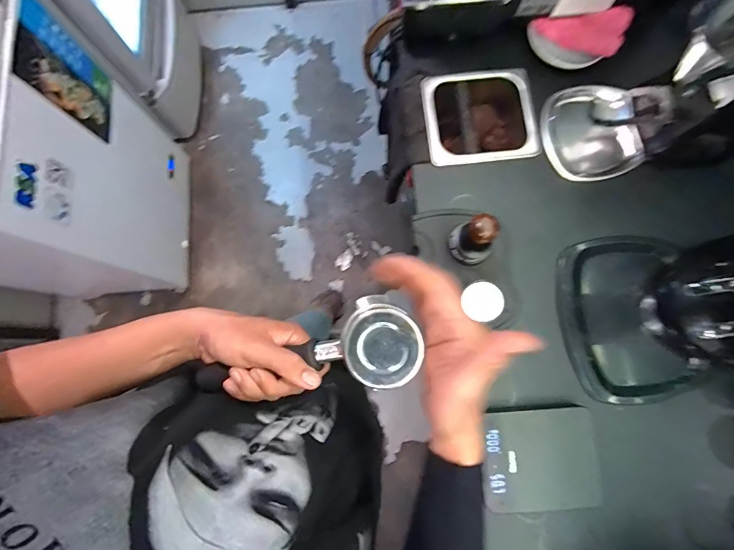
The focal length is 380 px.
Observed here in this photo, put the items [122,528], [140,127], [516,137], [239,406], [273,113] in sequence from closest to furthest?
1. [122,528]
2. [239,406]
3. [516,137]
4. [140,127]
5. [273,113]

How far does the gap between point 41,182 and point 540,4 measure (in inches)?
41.22

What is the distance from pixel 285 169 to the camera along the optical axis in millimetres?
1701

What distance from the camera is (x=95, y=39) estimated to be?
1.151m

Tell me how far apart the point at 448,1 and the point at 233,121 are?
1416mm

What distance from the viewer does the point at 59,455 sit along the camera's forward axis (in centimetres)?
20.7

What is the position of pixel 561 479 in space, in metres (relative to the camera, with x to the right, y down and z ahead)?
(0.262, 0.275, 0.512)

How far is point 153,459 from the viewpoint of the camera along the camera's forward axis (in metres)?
0.237

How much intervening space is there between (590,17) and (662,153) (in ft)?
0.839

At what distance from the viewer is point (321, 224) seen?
1.633m

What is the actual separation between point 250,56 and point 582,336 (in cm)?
191.5

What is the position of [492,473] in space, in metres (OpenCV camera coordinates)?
(0.172, 0.273, 0.522)

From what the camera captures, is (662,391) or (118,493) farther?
(662,391)

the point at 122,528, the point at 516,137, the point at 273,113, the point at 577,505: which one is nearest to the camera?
the point at 122,528

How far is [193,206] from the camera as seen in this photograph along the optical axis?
1.618 m

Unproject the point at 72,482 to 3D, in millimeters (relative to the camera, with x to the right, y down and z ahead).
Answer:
(-152, 107, 197)

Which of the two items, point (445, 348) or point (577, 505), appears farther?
point (577, 505)

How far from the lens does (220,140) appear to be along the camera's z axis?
67.92 inches

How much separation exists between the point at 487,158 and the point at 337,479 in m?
0.525

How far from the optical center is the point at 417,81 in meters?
0.647

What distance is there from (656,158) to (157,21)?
6.097 ft

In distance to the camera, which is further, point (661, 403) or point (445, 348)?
point (661, 403)

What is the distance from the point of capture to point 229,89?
1.793m
